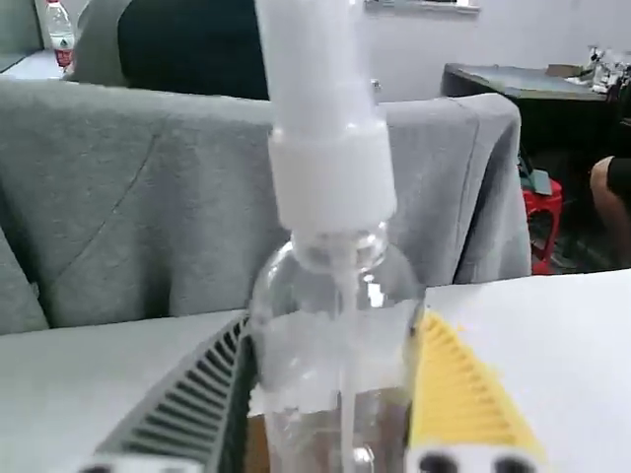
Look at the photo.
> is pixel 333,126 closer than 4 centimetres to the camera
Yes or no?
no
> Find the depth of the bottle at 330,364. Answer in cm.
10.2 centimetres
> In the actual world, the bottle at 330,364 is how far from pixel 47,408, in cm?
32.6 centimetres
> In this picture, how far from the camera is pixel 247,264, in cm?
42.3 centimetres
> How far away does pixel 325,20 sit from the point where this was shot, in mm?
79 millimetres
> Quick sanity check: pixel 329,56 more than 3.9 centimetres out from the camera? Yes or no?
yes
